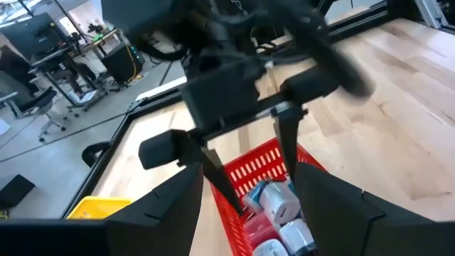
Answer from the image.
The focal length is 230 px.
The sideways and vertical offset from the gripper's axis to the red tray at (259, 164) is 27mm right and 85mm down.
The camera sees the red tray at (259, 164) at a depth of 292mm.
